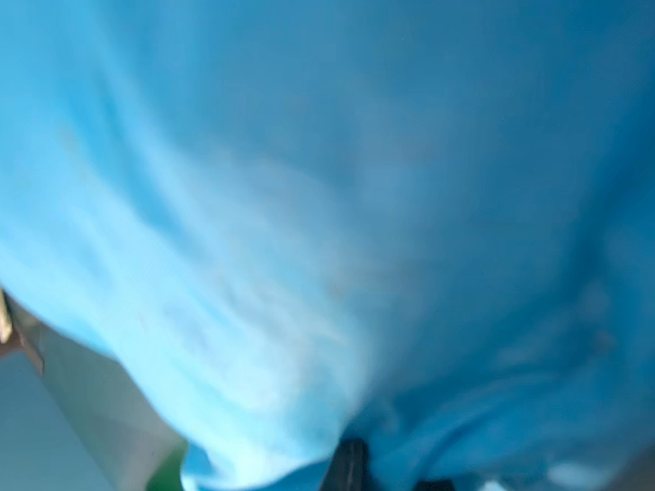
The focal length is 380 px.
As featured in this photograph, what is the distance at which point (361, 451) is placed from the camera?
0.084 metres

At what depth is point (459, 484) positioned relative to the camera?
3.14 inches

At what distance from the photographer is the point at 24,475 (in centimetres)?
76.3

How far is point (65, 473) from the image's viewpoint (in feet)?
2.600

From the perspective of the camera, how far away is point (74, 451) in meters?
0.804
